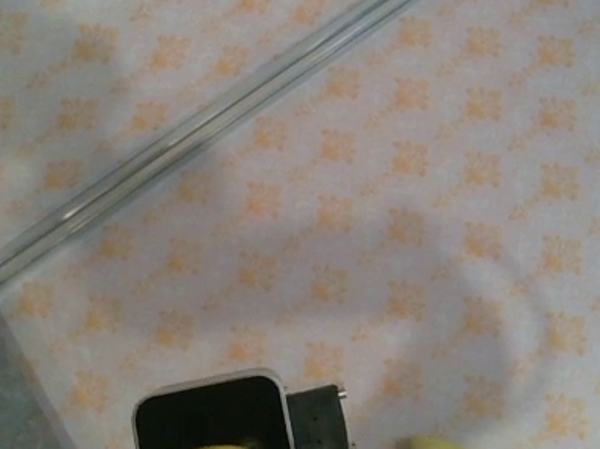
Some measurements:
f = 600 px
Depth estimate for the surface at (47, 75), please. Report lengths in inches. 24.0 in.
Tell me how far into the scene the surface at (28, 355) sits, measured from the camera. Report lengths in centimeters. 75.1 cm.
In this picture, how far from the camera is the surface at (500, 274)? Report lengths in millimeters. 709 mm.
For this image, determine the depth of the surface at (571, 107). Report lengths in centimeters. 76.3 cm.
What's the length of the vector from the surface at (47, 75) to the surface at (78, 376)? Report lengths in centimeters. 35.9 cm.
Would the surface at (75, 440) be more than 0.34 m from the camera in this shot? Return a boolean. True
